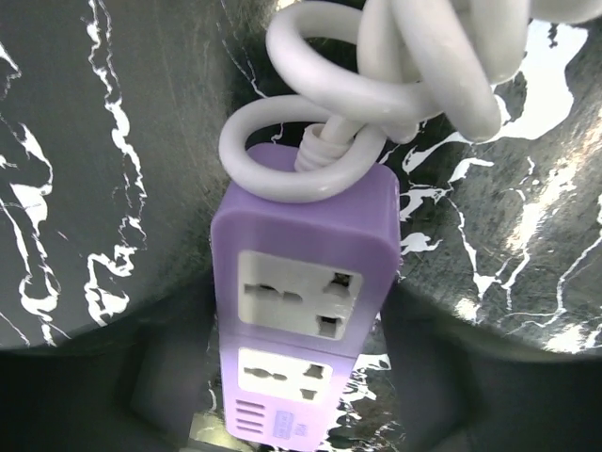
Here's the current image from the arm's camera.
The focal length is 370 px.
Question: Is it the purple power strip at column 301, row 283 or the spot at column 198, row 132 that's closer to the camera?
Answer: the purple power strip at column 301, row 283

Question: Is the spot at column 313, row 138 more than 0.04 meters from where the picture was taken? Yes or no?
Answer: yes

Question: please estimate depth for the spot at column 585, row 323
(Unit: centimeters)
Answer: 15.1 centimeters

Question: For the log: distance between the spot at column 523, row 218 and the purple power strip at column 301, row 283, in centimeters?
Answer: 8.4 centimeters

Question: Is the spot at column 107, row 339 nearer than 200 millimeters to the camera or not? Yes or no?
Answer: yes

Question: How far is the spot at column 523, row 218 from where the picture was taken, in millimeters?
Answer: 126 millimeters

